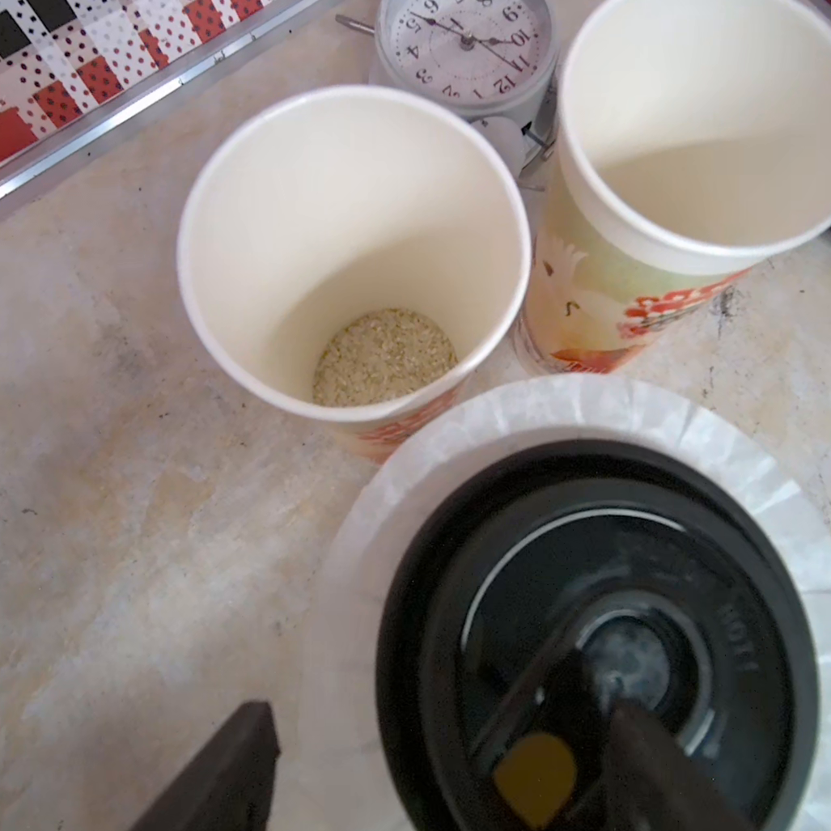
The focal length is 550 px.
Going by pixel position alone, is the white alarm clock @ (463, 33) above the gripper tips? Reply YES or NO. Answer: YES.
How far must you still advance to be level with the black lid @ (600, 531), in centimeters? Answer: Around 2.2 cm to go.
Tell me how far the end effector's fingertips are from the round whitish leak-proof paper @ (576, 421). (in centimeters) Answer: Close to 6.5 cm.
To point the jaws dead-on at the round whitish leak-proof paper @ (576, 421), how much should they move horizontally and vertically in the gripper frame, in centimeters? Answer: To line the gripper up with the round whitish leak-proof paper @ (576, 421) in its own frame, it should move 3.1 cm to the right and 3.2 cm up.
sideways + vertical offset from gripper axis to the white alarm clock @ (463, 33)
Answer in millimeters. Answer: The sideways and vertical offset from the gripper's axis to the white alarm clock @ (463, 33) is 15 mm to the right and 132 mm up.
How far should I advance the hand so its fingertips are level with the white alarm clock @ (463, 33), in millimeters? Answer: 309 mm.
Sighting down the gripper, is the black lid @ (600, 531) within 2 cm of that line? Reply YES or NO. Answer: NO
